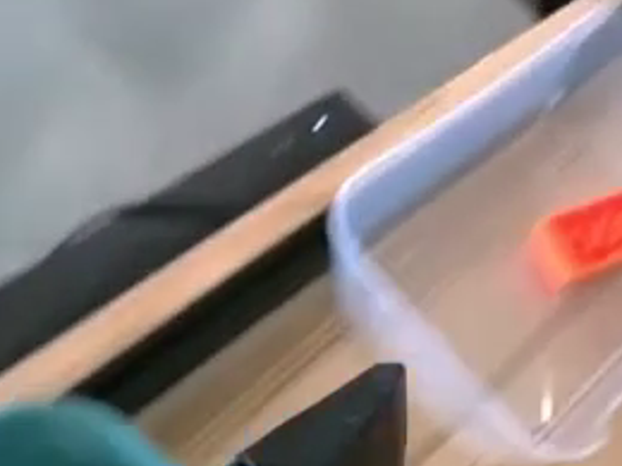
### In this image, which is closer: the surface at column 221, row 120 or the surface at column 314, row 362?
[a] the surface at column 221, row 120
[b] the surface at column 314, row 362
[b]

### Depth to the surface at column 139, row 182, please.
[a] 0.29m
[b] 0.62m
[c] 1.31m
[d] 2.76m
[c]

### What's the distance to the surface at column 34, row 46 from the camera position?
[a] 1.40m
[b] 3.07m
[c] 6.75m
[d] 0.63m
[a]

